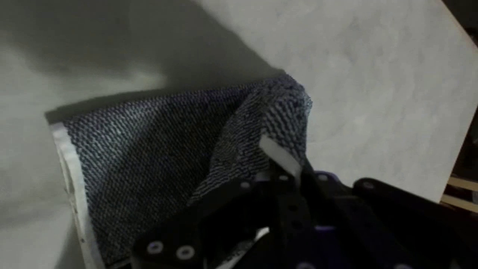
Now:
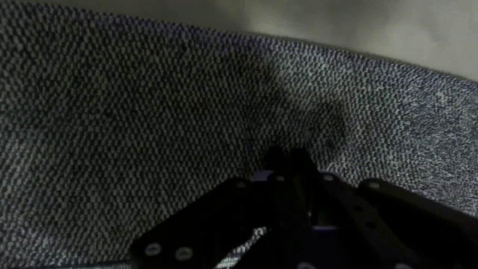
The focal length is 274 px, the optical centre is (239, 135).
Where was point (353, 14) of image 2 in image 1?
[314, 55]
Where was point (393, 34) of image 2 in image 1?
[334, 63]
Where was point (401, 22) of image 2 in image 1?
[338, 55]
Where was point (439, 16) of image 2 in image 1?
[357, 49]
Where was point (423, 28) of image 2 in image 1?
[349, 57]
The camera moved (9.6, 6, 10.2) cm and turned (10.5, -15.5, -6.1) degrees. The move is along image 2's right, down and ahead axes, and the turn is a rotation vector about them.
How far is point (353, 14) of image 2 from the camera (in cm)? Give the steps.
In image 1: (314, 55)
Lens distortion: small
Corrected for the turn = (314, 55) rotated by (-10.5, 15.5, 6.1) degrees = (404, 114)
Parallax in y = 114 − 14 = 100 px
Pixels from centre = 114 − 135 = -21 px
Depth = (focal length × move down − pixels from centre × move ahead) ÷ parallax = (274 × 6 − (-21) × 10.2) ÷ 100 = (1644 − (-214.2)) ÷ 100 = 1858.2 ÷ 100 = 18.6 cm
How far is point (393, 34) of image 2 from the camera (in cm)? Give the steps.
In image 1: (334, 63)
Lens distortion: small
Corrected for the turn = (334, 63) rotated by (-10.5, 15.5, 6.1) degrees = (429, 124)
Parallax in y = 124 − 34 = 90 px
Pixels from centre = 124 − 135 = -11 px
Depth = (focal length × move down − pixels from centre × move ahead) ÷ parallax = (274 × 6 − (-11) × 10.2) ÷ 90 = (1644 − (-112.2)) ÷ 90 = 1756.2 ÷ 90 = 19.5 cm
